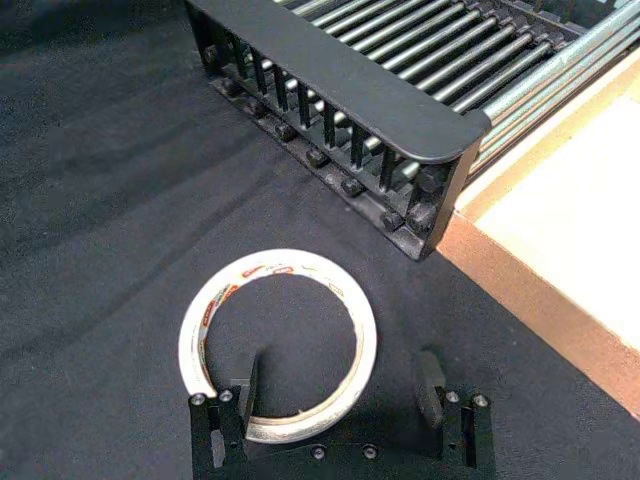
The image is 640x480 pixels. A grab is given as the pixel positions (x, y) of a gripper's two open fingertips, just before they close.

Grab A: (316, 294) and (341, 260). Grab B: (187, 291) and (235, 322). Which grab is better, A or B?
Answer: B

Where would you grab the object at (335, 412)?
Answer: [[305, 338], [410, 420]]

